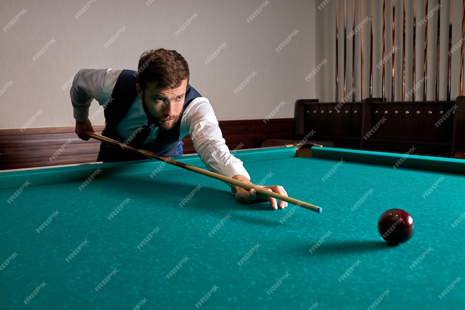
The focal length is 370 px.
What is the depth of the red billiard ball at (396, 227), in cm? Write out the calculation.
Edges: (395, 208), (395, 245)
Physical span ≈ 8.3 cm
Span in the image = 245 − 208 = 37 px
Distance from the camera = focal length × physical span / span in the image = 370 × 8.3 / 37 = 83.0 cm
